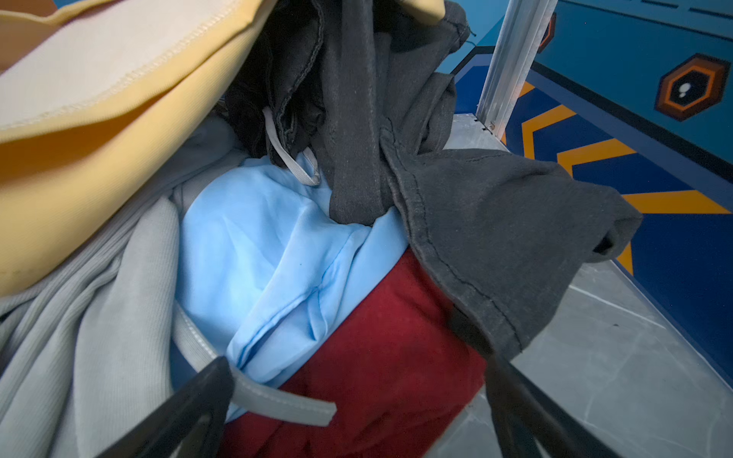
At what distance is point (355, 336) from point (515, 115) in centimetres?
43.4

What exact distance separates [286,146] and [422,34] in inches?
5.26

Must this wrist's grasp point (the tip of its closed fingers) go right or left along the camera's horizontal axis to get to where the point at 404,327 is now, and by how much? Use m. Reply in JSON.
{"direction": "right", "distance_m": 0.027}

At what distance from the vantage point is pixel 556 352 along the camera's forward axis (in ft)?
0.573

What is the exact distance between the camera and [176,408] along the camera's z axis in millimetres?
69

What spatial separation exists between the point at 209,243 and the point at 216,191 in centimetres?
3.6

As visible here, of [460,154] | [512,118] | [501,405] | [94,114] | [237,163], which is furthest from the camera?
[512,118]

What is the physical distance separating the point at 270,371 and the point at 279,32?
0.195 metres

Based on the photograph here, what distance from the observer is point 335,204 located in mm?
189

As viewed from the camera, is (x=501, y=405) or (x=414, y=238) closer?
(x=501, y=405)

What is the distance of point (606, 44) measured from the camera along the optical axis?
0.273m

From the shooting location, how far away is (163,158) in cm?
12.4

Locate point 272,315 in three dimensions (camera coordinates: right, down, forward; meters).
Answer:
(-0.036, 0.037, 0.109)

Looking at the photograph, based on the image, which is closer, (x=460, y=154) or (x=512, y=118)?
(x=460, y=154)

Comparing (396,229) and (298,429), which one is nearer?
(298,429)

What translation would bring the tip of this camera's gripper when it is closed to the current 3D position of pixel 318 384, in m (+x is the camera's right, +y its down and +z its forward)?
(-0.017, 0.020, 0.025)

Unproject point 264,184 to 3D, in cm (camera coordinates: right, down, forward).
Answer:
(-6.2, -2.3, 16.9)

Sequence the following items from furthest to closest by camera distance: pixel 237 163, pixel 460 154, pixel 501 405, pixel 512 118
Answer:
pixel 512 118, pixel 460 154, pixel 237 163, pixel 501 405

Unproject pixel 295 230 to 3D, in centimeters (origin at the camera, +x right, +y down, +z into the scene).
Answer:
(-3.5, 0.5, 14.4)

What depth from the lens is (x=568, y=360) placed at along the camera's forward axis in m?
0.172

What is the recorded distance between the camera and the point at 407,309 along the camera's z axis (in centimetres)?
14.8

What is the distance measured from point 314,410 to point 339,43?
19.7 cm

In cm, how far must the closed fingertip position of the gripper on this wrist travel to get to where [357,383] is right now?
3.7

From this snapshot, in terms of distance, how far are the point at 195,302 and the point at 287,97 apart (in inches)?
5.40

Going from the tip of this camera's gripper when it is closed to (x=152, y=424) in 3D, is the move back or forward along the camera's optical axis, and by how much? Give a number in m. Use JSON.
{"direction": "back", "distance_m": 0.030}

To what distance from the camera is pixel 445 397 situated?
5.31 inches

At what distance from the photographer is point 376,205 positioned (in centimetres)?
16.4
